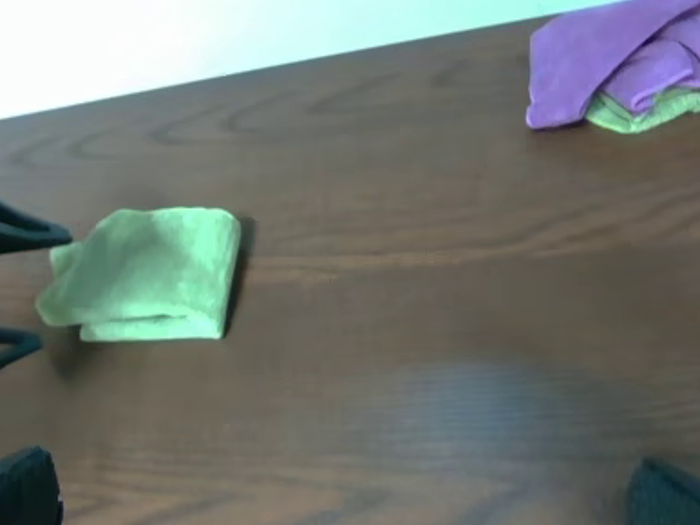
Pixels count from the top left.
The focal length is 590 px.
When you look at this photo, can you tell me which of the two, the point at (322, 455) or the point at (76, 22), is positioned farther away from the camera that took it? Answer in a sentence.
In this photo, of the point at (322, 455) and the point at (76, 22), the more distant one is the point at (76, 22).

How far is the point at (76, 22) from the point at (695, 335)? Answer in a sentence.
The actual distance between the point at (76, 22) and the point at (695, 335) is close to 73.5 centimeters.

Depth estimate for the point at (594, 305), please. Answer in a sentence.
In camera coordinates, the point at (594, 305) has a depth of 41.9 centimeters.

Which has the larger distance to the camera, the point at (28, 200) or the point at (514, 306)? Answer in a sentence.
Between the point at (28, 200) and the point at (514, 306), the greater distance from the camera belongs to the point at (28, 200).

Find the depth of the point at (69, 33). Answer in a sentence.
In this image, the depth of the point at (69, 33) is roughly 72.8 centimeters.

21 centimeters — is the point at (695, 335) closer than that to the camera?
no

